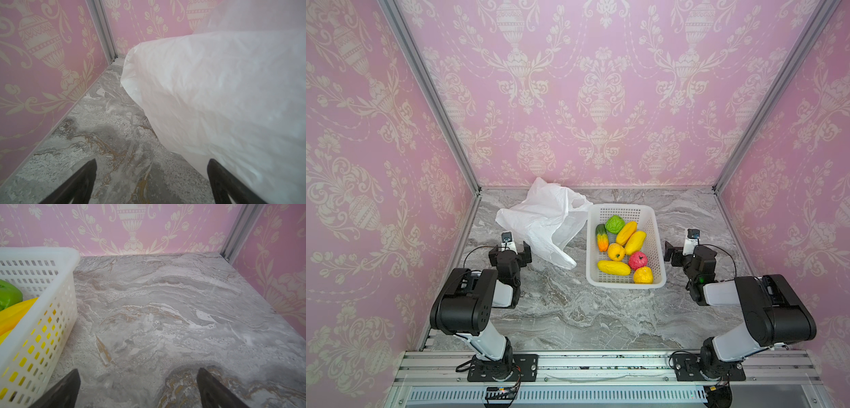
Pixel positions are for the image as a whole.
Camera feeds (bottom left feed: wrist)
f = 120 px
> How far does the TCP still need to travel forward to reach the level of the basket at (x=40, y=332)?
1.4 in
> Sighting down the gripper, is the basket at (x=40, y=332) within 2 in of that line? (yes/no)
no
